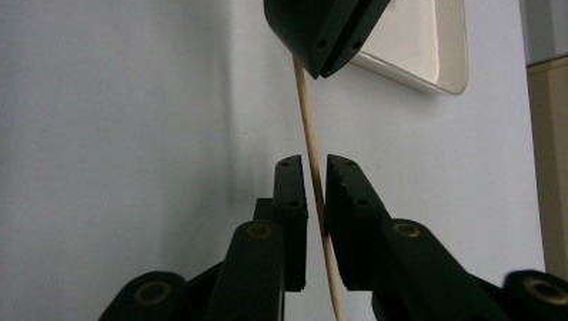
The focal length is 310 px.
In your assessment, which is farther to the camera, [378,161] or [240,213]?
[378,161]

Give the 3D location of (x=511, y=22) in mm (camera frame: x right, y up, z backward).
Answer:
(256, 155, -342)

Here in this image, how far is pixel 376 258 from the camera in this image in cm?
6.7

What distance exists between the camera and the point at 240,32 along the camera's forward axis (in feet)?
0.39

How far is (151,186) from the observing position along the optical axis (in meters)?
0.09

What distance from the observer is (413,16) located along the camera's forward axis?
20.1 centimetres

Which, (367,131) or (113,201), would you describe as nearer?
(113,201)

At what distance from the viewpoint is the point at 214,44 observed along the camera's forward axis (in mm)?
112

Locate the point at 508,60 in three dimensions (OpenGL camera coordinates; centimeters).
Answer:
(23.9, 10.6, -32.4)

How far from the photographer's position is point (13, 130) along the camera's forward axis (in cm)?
7.5

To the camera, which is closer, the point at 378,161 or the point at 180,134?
the point at 180,134

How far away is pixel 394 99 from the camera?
0.601 feet

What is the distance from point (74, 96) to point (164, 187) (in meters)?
0.04

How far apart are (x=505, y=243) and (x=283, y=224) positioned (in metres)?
0.29

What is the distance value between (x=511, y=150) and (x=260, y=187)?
298mm

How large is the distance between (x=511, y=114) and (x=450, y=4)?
0.520 ft

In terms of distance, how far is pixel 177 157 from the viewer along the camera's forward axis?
9.9 centimetres

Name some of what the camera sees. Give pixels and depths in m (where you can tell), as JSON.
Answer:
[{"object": "stick", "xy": [307, 111]}, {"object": "tray", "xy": [443, 69], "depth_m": 0.215}]
